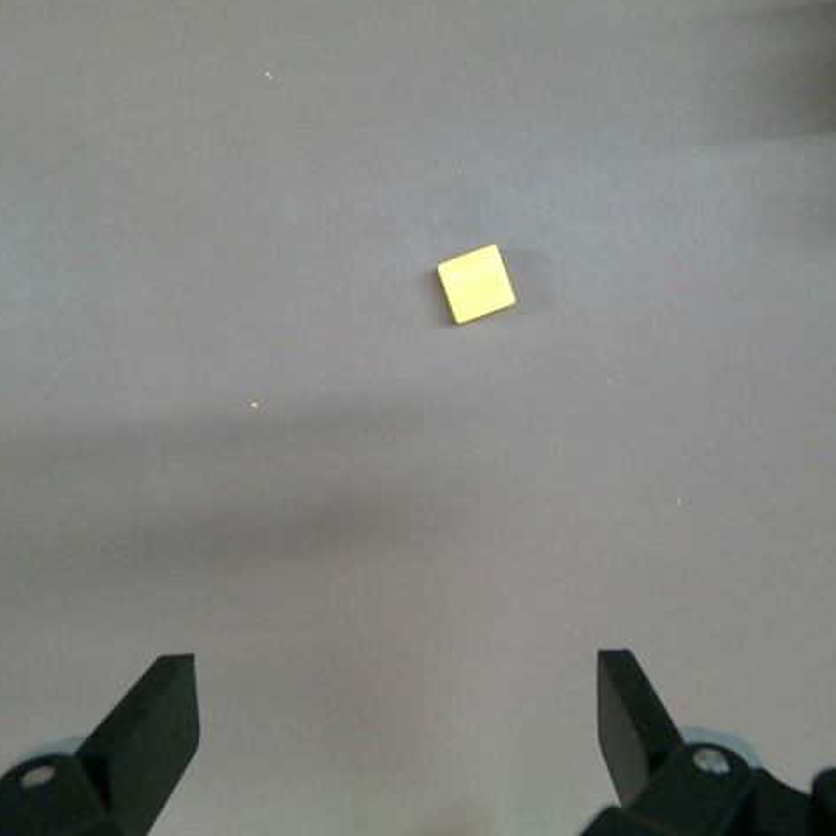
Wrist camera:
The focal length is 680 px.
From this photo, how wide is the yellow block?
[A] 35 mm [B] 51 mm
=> [B] 51 mm
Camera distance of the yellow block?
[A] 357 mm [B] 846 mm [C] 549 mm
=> [C] 549 mm
